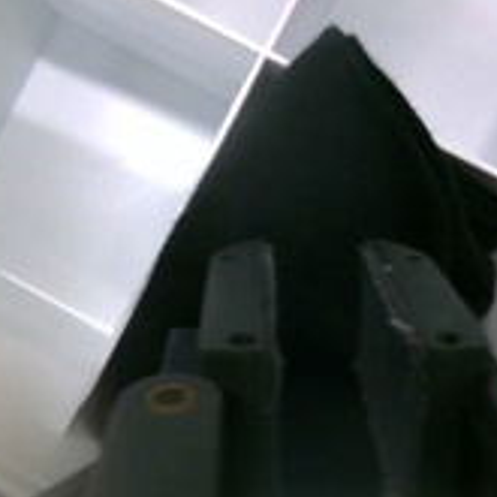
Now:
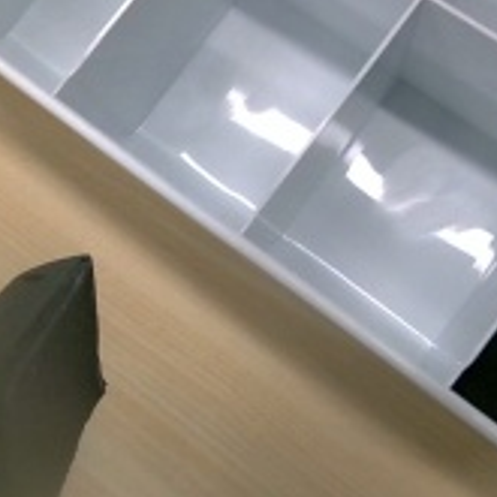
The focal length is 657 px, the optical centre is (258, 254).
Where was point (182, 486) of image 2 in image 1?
out of view
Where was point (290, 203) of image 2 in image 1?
out of view
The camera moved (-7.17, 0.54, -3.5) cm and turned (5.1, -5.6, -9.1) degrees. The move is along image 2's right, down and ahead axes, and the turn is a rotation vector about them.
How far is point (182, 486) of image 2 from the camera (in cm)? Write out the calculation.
Same point in image 1: out of view, so can't triangulate
Depth by eye ≈ 21.1 cm
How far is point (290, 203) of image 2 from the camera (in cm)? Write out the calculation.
Same point in image 1: out of view, so can't triangulate
Depth by eye ≈ 19.0 cm
